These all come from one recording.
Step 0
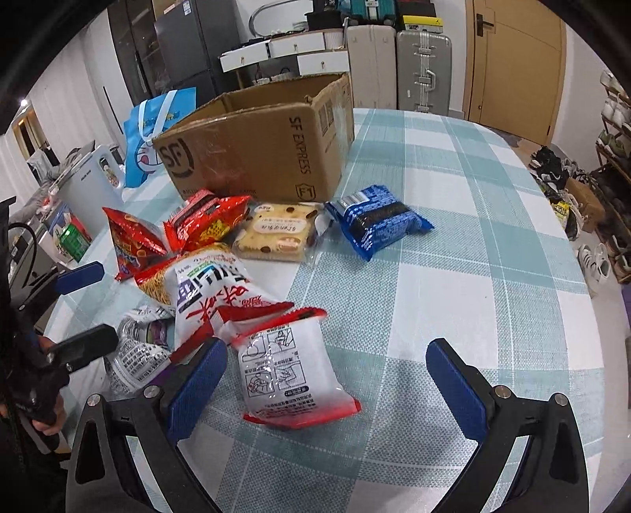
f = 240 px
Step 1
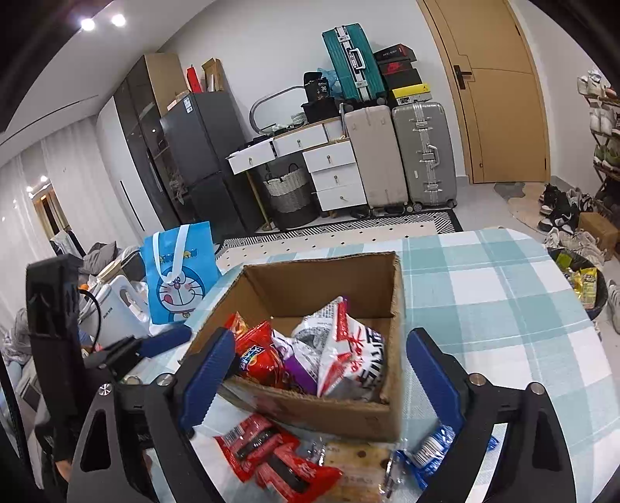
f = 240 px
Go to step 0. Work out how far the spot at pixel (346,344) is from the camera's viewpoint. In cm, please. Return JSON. {"estimate_cm": 16.6}
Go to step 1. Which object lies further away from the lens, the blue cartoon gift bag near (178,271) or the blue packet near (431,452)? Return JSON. {"estimate": "blue cartoon gift bag"}
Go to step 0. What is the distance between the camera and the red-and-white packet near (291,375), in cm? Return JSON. {"estimate_cm": 13.0}
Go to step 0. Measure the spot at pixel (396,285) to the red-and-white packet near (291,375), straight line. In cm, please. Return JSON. {"estimate_cm": 10.9}
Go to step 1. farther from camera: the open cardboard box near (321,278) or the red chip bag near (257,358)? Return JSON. {"estimate": "open cardboard box"}
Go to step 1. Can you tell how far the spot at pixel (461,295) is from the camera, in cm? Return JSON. {"estimate_cm": 32.9}
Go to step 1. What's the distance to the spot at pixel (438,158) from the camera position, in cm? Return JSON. {"estimate_cm": 146.0}
